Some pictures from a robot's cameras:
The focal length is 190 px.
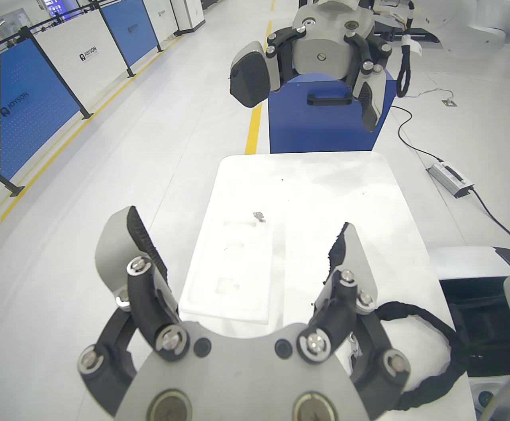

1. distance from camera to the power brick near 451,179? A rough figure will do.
1171 millimetres.
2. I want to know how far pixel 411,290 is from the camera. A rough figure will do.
405 millimetres.
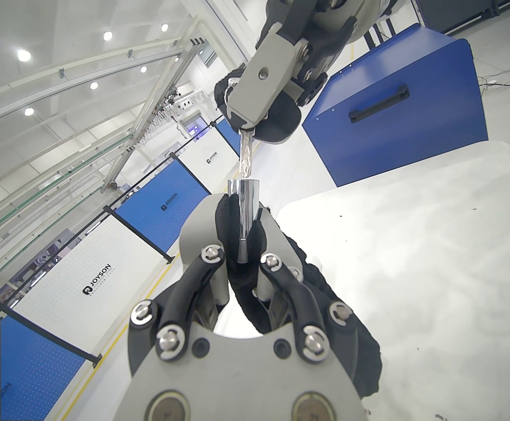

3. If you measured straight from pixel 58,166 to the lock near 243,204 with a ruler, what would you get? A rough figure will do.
6334 millimetres.
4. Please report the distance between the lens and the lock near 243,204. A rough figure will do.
117 millimetres.
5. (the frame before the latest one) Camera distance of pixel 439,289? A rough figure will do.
394 millimetres.
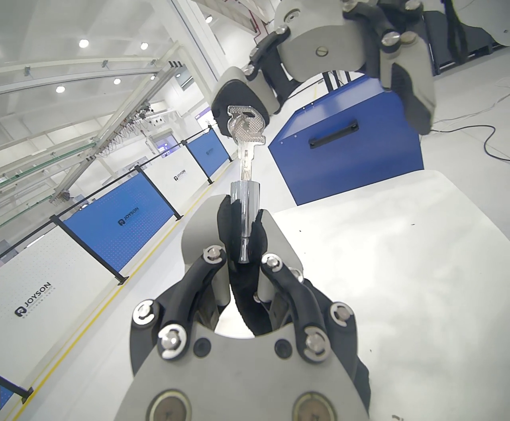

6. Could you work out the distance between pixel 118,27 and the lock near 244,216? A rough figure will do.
5526 millimetres.
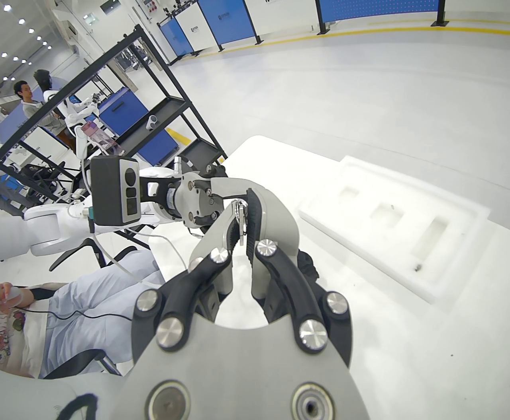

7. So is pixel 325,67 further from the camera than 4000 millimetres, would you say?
No.
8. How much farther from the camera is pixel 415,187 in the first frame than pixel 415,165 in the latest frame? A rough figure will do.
219 millimetres.
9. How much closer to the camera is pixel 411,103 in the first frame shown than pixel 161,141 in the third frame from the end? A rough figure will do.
3824 millimetres.
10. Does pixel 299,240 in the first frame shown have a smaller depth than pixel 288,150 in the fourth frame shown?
Yes.
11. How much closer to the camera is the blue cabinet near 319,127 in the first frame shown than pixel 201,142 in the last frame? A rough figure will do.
677 millimetres.
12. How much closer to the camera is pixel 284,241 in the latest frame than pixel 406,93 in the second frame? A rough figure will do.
319 millimetres.
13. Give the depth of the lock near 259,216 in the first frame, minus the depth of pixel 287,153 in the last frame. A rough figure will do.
-110 millimetres.
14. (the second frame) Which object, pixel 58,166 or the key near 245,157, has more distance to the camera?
Pixel 58,166.
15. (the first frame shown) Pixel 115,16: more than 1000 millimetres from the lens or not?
Yes.
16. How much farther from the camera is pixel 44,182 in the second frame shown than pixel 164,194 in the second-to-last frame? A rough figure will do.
643 millimetres.
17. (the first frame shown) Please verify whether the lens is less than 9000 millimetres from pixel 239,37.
Yes.
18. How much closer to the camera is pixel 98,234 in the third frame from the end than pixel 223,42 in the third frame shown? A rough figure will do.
2645 millimetres.
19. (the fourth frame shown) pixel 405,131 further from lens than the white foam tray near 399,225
Yes.
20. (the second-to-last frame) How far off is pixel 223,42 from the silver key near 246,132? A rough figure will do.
6840 millimetres.
